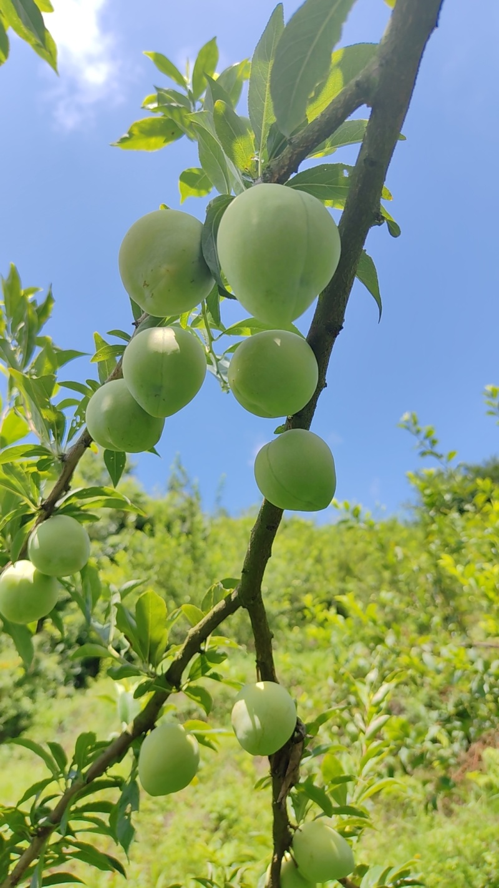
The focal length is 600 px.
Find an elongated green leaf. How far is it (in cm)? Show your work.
Pixel: (262, 79)
Opposite edges: (261, 161), (280, 2)
Size in pixels = sqrt((280 - 261)**2 + (161 - 2)**2) = 160 px
Real size ~ 6.5 cm
Distance = focal length * real size / size in pixels = 600 * 6.5 / 160 = 24.4 cm
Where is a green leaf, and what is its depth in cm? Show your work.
Pixel: (212, 233)
Opposite edges: (216, 197), (219, 286)
Size in pixels = sqrt((219 - 216)**2 + (286 - 197)**2) = 89 px
Real size ~ 3.5 cm
Distance = focal length * real size / size in pixels = 600 * 3.5 / 89 = 23.6 cm
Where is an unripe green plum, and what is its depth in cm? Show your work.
Pixel: (277, 250)
Opposite edges: (274, 185), (281, 325)
Size in pixels = sqrt((281 - 274)**2 + (325 - 185)**2) = 140 px
Real size ~ 4.8 cm
Distance = focal length * real size / size in pixels = 600 * 4.8 / 140 = 20.6 cm
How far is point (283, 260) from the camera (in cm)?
20.1
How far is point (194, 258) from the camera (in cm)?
23.7
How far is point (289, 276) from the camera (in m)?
0.203
